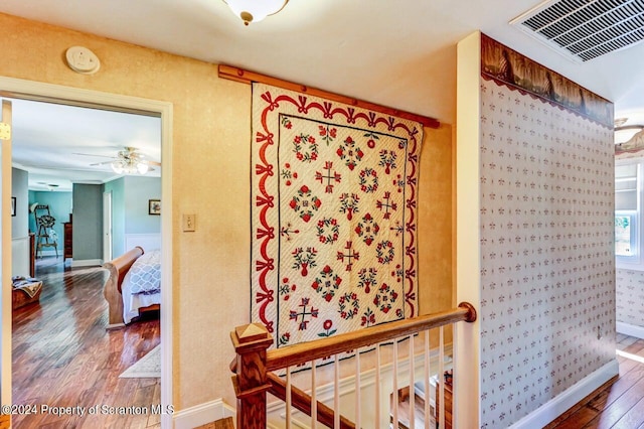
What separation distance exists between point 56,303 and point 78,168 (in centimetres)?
281

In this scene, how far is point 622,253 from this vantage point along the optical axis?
130 inches

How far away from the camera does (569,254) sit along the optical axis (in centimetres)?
191

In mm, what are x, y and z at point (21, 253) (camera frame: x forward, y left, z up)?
(4711, 5194, -670)

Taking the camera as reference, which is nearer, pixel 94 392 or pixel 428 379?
pixel 428 379

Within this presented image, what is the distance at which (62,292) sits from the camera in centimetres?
471

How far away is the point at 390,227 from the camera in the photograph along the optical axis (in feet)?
7.94

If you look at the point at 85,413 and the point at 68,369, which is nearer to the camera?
the point at 85,413

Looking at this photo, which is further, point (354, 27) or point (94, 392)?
point (94, 392)

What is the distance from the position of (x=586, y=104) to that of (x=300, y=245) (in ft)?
7.95

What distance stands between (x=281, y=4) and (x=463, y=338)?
1.82 metres

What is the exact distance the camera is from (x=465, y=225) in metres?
1.48

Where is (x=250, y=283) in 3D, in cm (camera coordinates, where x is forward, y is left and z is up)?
(182, 48, -46)

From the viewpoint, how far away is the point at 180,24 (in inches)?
54.1

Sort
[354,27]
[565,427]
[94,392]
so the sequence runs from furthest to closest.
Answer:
[94,392], [565,427], [354,27]

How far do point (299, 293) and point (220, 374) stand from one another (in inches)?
27.3

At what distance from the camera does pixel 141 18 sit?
1323mm

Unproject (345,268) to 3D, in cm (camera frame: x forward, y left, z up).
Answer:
(218, -19, -43)

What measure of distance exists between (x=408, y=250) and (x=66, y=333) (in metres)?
3.92

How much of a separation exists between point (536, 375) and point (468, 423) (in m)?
0.62

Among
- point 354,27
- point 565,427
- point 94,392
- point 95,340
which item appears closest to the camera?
point 354,27

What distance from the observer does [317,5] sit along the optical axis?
126 centimetres

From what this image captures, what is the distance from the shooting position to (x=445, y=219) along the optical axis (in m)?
2.79
